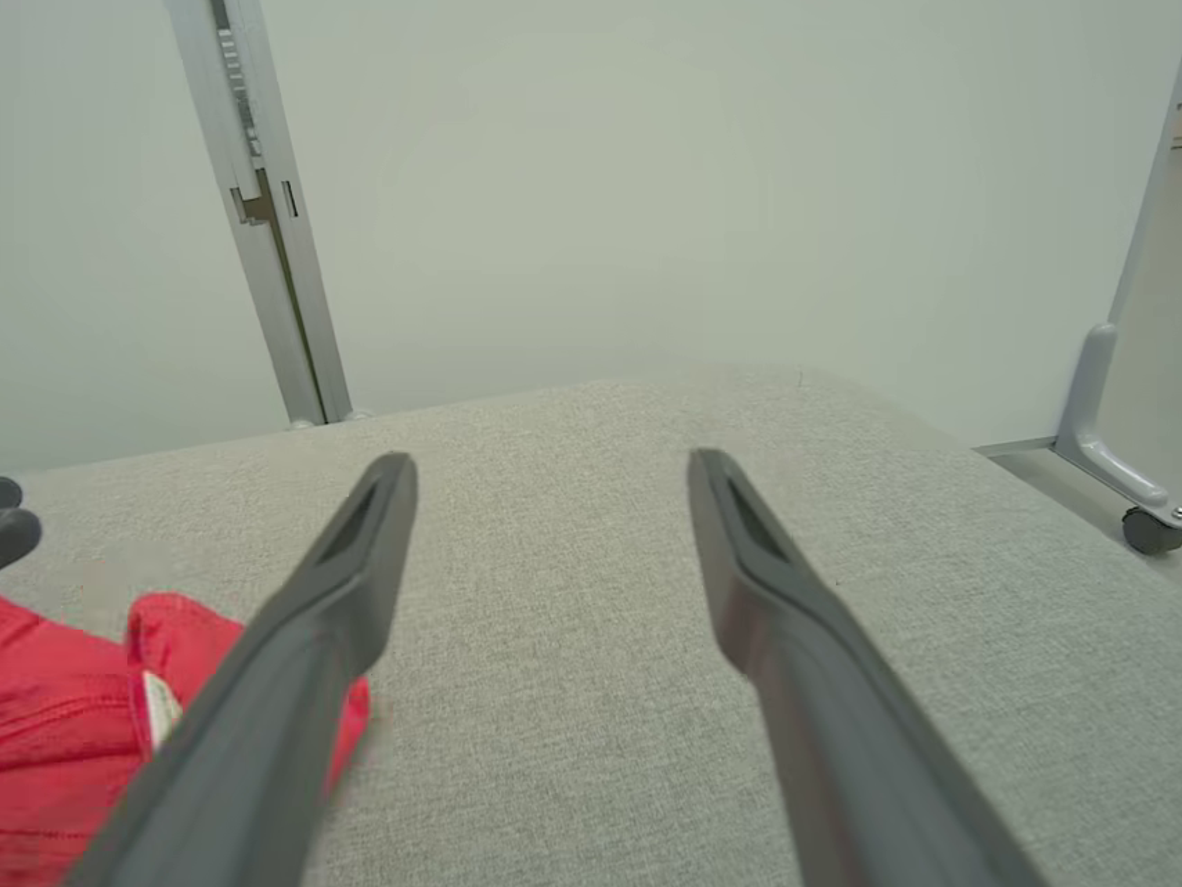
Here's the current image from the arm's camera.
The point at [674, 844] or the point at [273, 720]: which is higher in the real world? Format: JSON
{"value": "point at [273, 720]"}
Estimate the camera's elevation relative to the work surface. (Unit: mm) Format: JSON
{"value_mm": 216}
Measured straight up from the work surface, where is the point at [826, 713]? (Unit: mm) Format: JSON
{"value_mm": 157}
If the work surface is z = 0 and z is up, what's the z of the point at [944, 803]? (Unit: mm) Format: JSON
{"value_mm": 158}
